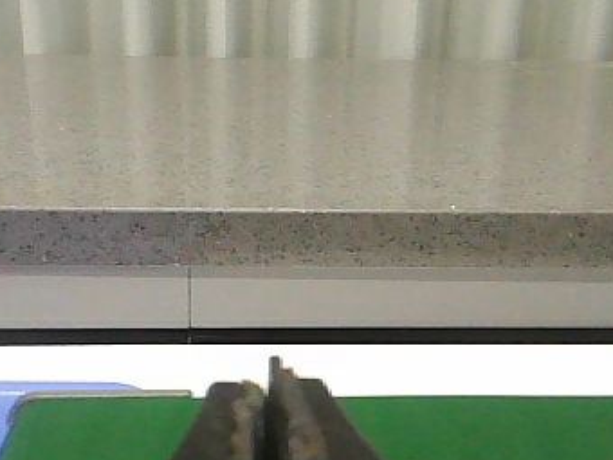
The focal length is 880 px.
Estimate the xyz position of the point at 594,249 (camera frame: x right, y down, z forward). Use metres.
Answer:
(0.184, 0.013, 0.581)

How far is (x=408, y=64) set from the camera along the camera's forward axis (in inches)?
42.37

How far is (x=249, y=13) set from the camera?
109.7cm

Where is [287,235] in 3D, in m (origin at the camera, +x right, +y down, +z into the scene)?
(-0.012, 0.003, 0.564)

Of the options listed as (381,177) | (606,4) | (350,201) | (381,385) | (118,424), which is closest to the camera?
(118,424)

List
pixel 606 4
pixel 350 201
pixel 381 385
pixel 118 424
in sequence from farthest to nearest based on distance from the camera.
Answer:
pixel 606 4
pixel 350 201
pixel 381 385
pixel 118 424

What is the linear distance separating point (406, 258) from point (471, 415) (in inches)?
7.90

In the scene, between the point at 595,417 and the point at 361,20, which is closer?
the point at 595,417

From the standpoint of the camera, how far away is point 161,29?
109.9cm

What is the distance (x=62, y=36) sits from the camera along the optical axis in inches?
42.81

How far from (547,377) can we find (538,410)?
165mm

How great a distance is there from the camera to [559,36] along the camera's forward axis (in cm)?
110.9

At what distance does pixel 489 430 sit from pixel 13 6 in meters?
0.90

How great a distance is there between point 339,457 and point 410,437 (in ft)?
0.94

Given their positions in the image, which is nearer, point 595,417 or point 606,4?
point 595,417

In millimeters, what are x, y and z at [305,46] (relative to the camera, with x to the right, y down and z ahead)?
(-1, -226, 1091)

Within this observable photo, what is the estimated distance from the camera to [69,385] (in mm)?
524

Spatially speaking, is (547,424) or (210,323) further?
(210,323)

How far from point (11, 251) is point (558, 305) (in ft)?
1.18

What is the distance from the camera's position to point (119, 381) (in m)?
0.54

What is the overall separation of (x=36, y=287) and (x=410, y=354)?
0.813 feet

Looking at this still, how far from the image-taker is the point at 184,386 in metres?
0.53

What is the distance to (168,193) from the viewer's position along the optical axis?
583mm
